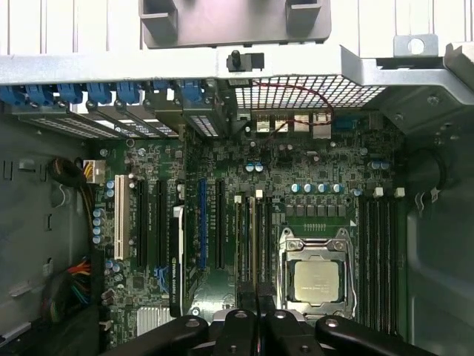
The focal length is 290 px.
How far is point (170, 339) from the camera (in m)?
0.09
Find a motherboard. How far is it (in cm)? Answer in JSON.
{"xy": [289, 211], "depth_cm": 29.4}
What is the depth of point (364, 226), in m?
0.29
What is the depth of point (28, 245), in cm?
23.1
